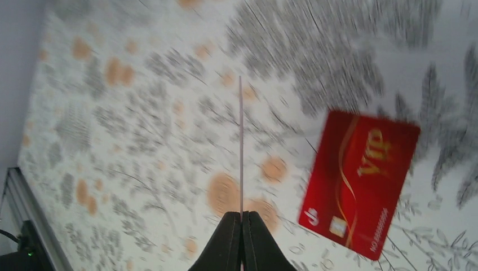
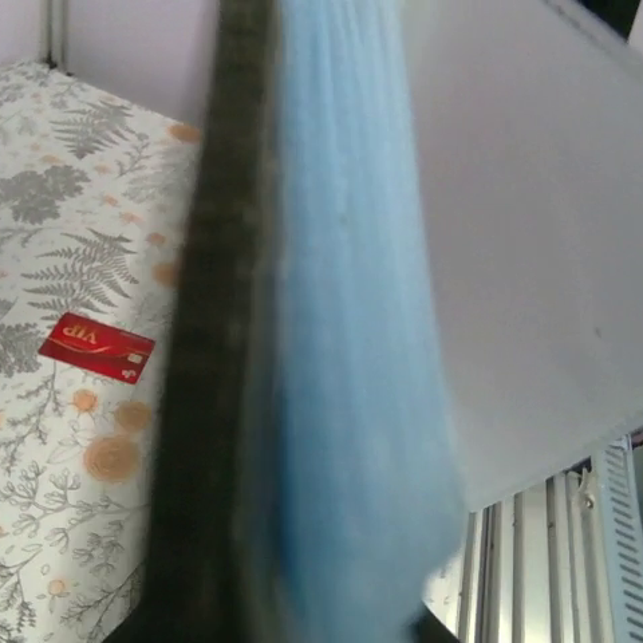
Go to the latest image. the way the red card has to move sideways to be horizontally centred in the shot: right.
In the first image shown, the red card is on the right.
